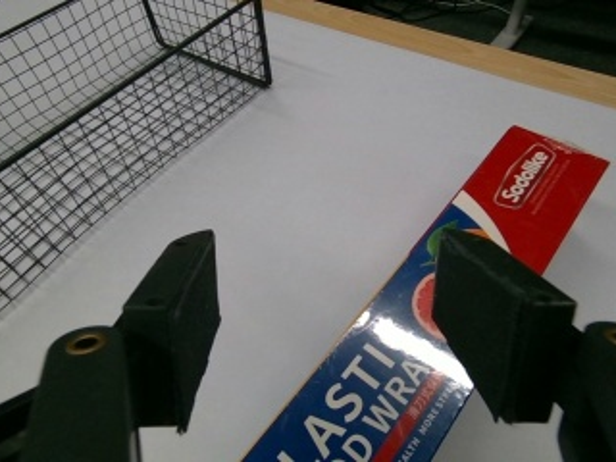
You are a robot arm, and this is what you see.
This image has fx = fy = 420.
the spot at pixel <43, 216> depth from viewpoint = 28.3cm
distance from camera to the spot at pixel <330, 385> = 16.1cm
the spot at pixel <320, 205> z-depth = 28.4cm
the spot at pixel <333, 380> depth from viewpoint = 16.2cm
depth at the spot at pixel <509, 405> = 7.4cm
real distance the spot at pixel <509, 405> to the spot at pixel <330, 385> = 9.6cm
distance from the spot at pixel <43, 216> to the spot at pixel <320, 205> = 19.3cm
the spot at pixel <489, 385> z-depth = 7.8cm
